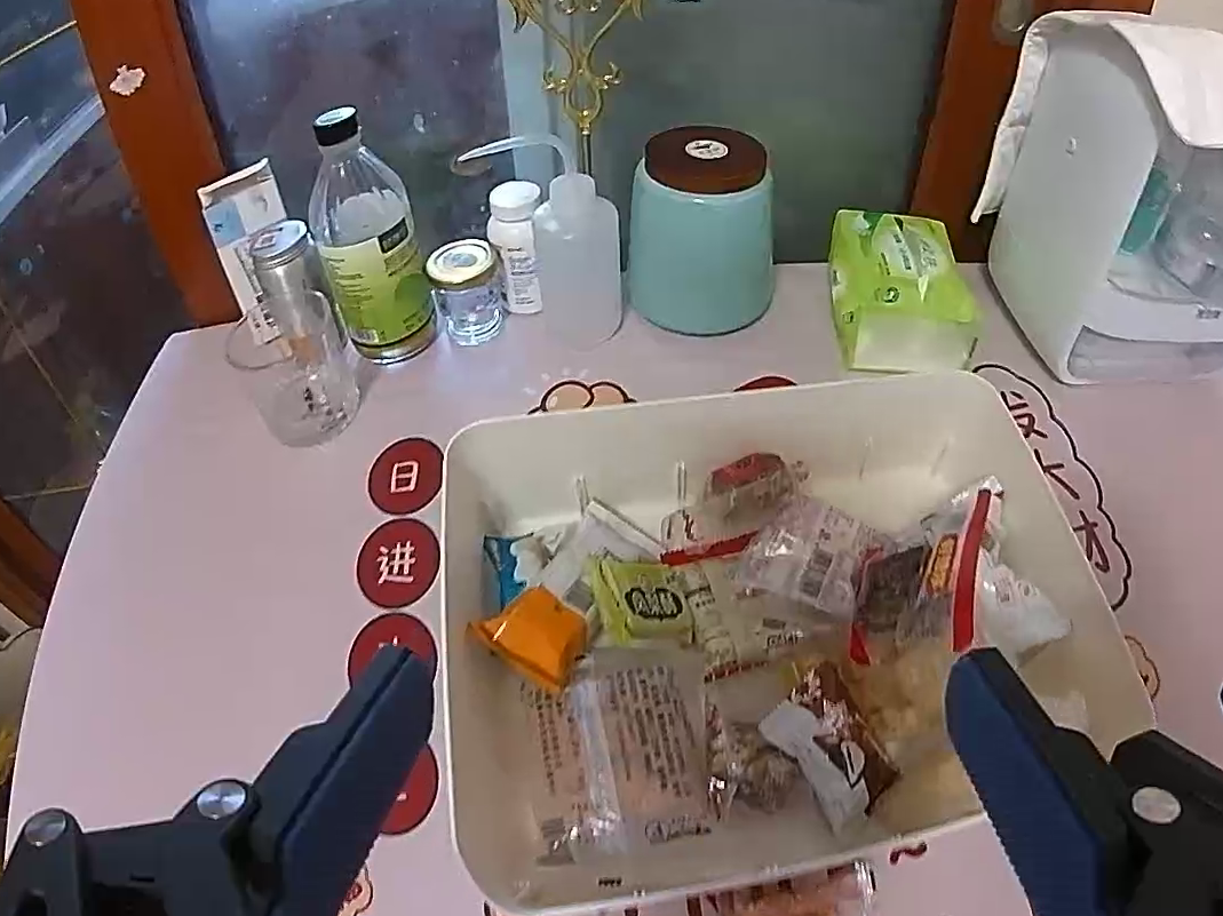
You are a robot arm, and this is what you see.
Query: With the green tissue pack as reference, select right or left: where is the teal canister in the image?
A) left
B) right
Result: A) left
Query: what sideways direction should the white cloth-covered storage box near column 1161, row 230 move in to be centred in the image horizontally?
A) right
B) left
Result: B) left
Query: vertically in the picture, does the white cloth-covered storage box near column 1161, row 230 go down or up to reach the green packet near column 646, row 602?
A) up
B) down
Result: B) down
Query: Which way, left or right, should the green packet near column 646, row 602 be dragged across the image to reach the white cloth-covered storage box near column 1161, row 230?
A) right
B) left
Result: A) right
